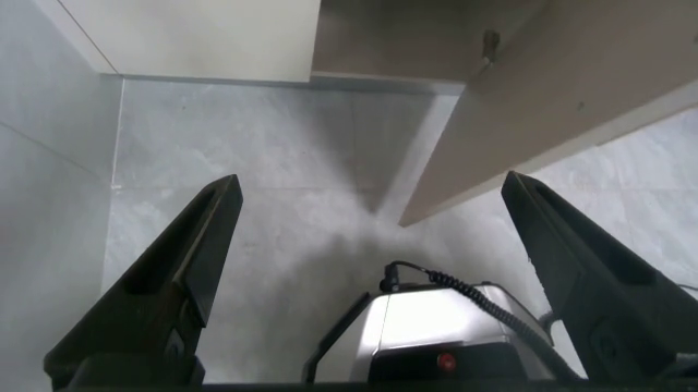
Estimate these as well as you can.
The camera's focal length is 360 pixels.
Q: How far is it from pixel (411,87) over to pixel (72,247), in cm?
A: 81.8 cm
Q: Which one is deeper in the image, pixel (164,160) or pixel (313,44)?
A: pixel (164,160)
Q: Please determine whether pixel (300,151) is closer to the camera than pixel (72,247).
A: no
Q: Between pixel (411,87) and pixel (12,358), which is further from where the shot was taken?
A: pixel (411,87)
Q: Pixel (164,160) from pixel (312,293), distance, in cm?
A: 46.7 cm
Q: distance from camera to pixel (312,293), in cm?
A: 81.8 cm
